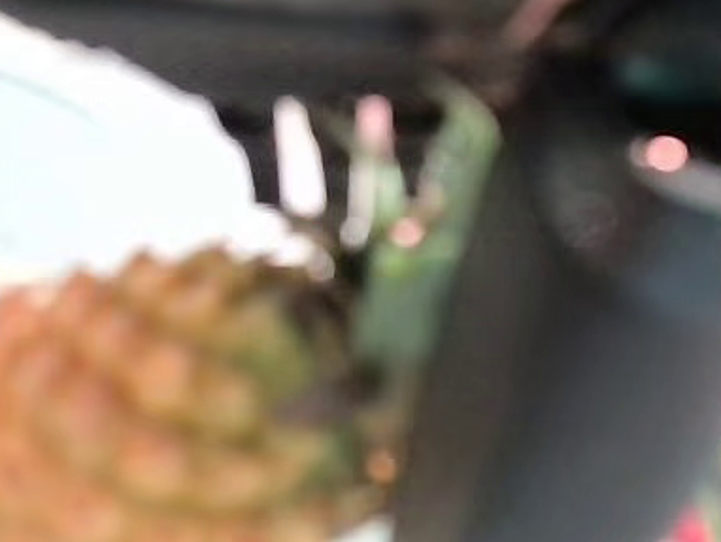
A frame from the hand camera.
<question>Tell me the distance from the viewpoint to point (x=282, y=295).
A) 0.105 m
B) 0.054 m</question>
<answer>A</answer>
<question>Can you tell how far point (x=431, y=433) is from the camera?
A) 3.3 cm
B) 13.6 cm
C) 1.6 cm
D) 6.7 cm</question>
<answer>D</answer>
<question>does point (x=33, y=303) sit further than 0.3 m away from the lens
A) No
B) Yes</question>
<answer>A</answer>
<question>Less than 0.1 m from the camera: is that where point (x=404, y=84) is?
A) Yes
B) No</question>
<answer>A</answer>
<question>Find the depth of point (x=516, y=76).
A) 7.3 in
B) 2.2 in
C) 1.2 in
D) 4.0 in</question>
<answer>B</answer>
